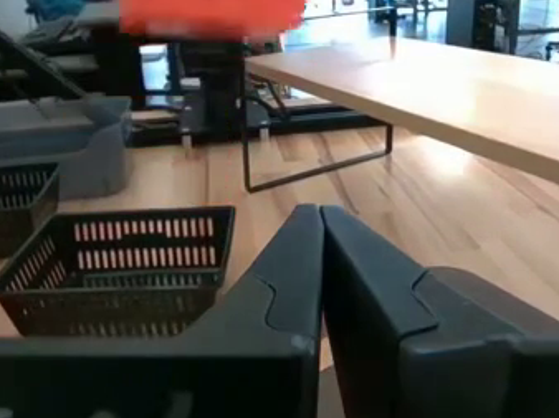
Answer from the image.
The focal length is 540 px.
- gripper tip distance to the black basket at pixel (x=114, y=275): 0.380 m.
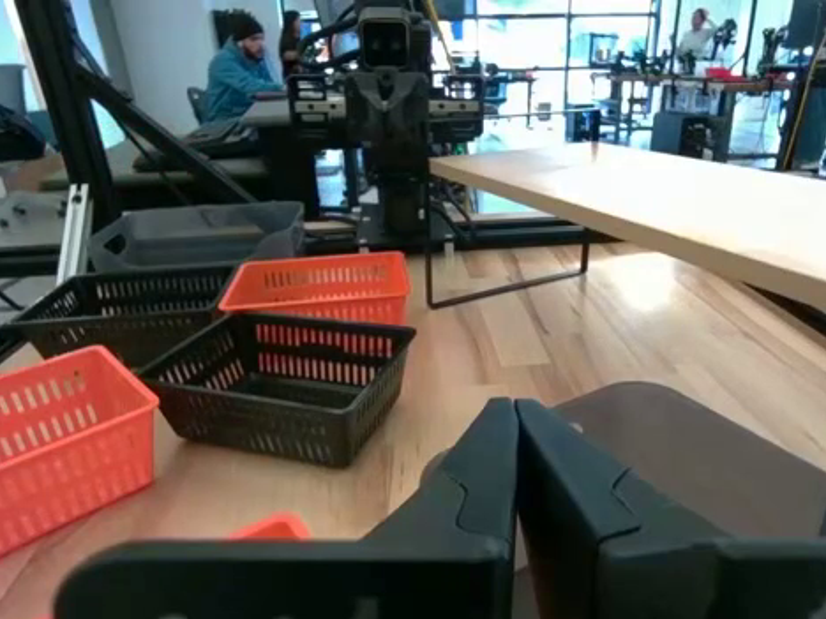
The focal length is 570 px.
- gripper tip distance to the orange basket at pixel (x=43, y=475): 0.298 m.
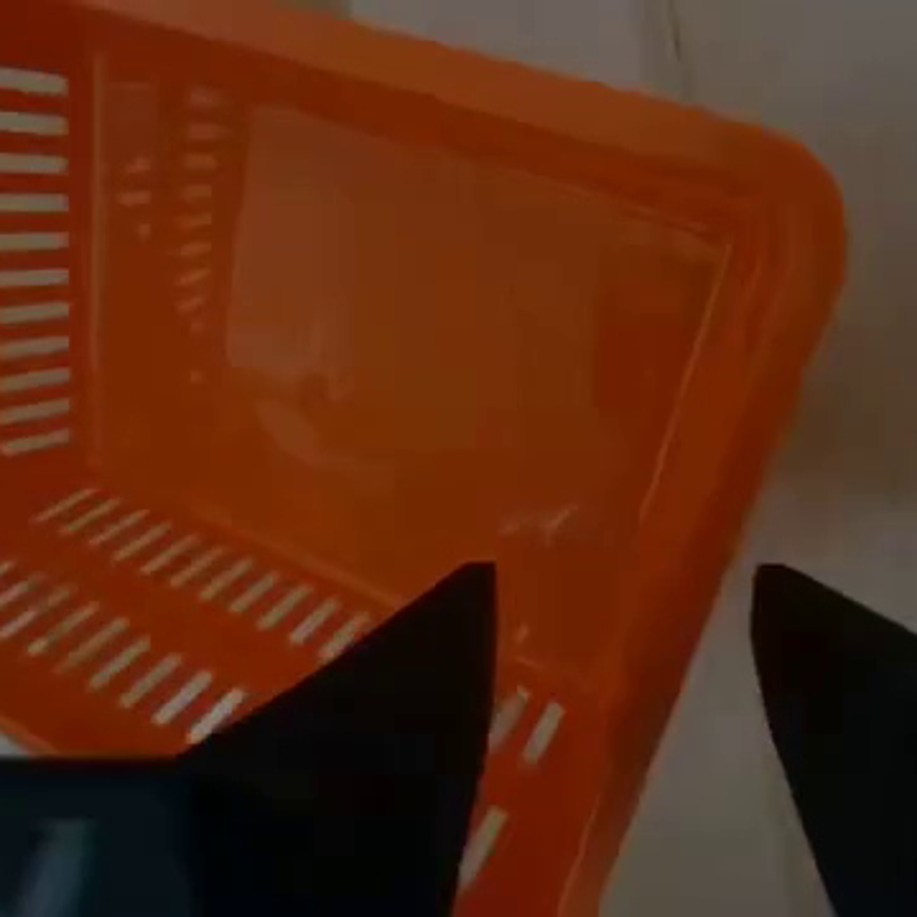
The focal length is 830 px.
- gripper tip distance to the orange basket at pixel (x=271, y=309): 0.095 m.
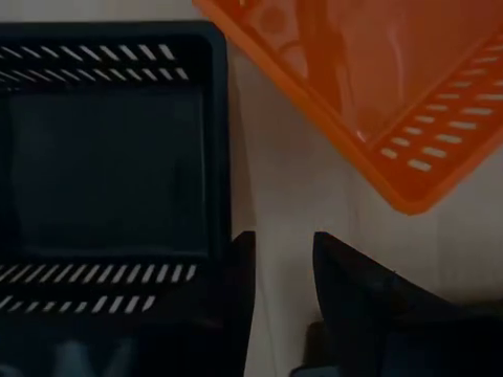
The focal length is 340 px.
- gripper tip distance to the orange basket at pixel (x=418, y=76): 0.112 m.
